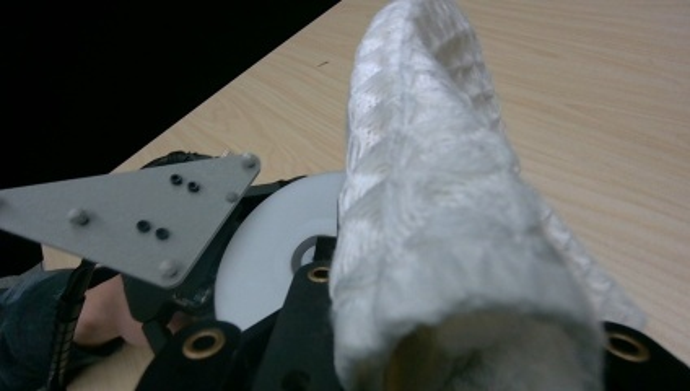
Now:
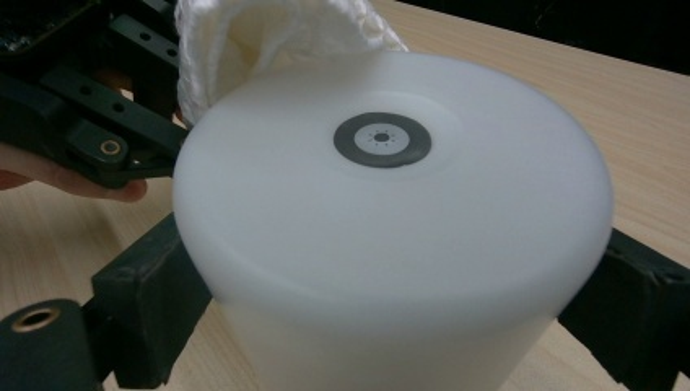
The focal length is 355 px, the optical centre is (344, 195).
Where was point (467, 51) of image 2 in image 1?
[483, 26]
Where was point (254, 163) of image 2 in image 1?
[256, 286]
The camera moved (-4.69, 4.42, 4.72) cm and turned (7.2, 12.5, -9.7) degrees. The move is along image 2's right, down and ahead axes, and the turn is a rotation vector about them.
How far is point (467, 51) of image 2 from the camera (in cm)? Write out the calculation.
Same point in image 1: (483, 26)
Lens distortion: small
With the camera's turn undone = (483, 26) rotated by (-7.2, -12.5, 9.7) degrees = (415, 103)
Parallax in x = 415 - 467 = -52 px
Pixels from centre = 415 - 344 = 71 px
Depth = (focal length × move right - pixels from centre × move ahead) / parallax = (355 × (-4.69) - 71 × 4.72) / (-52) = (-1664.95 - 335.12) / (-52) = -2000.07 / (-52) = 38.5 cm
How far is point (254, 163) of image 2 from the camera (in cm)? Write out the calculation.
Same point in image 1: (256, 286)
Lens distortion: small
With the camera's turn undone = (256, 286) rotated by (-7.2, -12.5, 9.7) degrees = (141, 320)
Parallax in y = 320 - 163 = 157 px
Pixels from centre = 320 - 195 = 125 px
Depth = (focal length × move down - pixels from centre × move ahead) / parallax = (355 × 4.42 - 125 × 4.72) / 157 = (1569.1 - 590) / 157 = 979.1 / 157 = 6.2 cm
